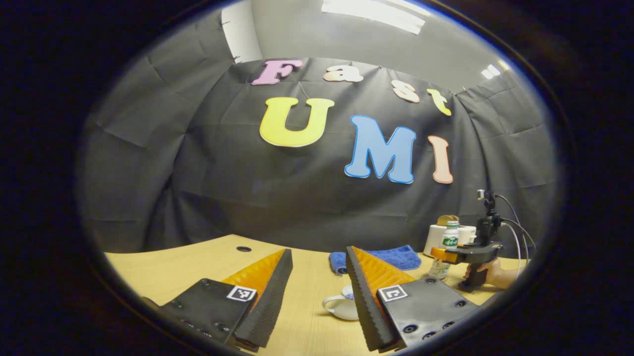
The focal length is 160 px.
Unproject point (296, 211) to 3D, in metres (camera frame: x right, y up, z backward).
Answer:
(-0.100, -0.145, -0.654)

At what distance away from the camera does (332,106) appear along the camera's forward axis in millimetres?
730

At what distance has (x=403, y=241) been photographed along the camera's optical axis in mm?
640

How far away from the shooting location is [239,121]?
2.195ft

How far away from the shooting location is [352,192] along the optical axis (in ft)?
2.190

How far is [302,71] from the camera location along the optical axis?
2.575ft

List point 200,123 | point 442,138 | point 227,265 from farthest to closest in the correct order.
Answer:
1. point 442,138
2. point 200,123
3. point 227,265

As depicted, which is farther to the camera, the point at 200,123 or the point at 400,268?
the point at 200,123

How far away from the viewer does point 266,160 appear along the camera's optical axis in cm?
65.9

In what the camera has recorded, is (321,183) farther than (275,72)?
No

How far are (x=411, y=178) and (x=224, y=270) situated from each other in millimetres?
844

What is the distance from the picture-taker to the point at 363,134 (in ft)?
2.296

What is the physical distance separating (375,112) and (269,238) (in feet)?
2.853

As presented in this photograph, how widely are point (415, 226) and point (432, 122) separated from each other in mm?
694

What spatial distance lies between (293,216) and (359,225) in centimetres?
28.5

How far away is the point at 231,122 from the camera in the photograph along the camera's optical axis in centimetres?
66.5

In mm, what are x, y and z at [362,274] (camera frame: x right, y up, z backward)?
(29, -73, -90)
